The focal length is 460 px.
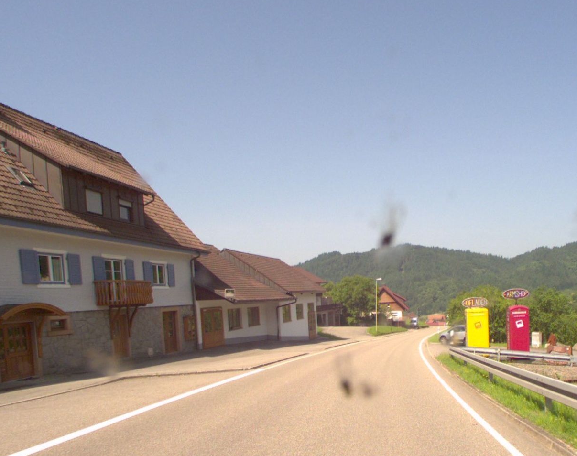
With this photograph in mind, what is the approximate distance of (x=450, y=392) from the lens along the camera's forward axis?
32.8 ft

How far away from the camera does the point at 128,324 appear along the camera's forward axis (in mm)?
23128

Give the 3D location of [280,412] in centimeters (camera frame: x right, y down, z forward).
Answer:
(-14, 335, 827)

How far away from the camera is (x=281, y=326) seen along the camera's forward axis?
39733 mm

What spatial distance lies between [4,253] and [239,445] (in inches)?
591

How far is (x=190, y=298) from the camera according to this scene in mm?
29013

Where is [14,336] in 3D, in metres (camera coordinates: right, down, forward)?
(-9.67, 3.96, 17.85)

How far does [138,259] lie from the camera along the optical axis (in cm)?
2477

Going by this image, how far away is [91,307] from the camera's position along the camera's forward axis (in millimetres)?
21175

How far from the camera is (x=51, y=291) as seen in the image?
764 inches

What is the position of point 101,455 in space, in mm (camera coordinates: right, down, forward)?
(-2331, 2817, 5780)

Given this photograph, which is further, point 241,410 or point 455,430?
point 241,410

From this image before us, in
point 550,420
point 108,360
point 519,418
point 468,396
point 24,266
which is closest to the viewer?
point 550,420

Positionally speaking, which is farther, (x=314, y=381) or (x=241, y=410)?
(x=314, y=381)

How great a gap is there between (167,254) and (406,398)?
20.3 meters

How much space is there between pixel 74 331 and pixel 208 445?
52.7 ft

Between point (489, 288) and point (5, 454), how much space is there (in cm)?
5168

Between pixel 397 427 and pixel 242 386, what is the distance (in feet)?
21.3

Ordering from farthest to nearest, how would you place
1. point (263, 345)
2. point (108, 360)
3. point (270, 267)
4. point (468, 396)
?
point (270, 267)
point (263, 345)
point (108, 360)
point (468, 396)

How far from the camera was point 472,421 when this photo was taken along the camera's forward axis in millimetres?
6816

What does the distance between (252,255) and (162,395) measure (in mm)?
34914

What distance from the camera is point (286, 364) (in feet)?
63.5

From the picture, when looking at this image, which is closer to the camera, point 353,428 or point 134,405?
point 353,428
